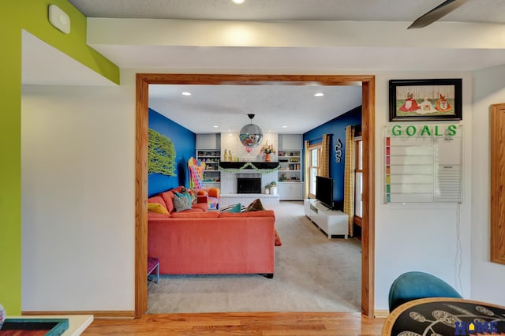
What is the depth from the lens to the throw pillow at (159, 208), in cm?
343.4
